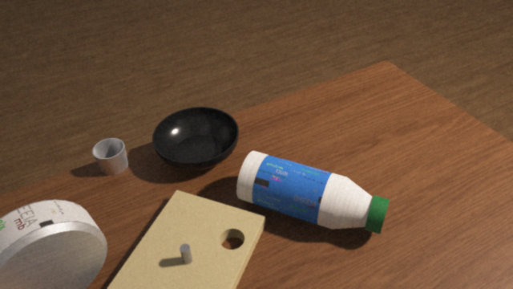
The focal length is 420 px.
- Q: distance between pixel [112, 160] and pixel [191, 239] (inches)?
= 4.9
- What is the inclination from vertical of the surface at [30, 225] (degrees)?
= 84
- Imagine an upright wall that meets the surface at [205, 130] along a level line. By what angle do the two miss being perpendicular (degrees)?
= 32
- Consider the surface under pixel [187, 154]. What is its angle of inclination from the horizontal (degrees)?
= 0
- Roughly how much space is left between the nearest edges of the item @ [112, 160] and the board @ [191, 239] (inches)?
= 2.8
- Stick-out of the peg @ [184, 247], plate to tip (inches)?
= 0.7
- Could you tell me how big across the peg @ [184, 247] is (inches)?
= 0.3
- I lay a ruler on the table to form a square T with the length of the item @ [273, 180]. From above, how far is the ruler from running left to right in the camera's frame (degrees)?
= 65
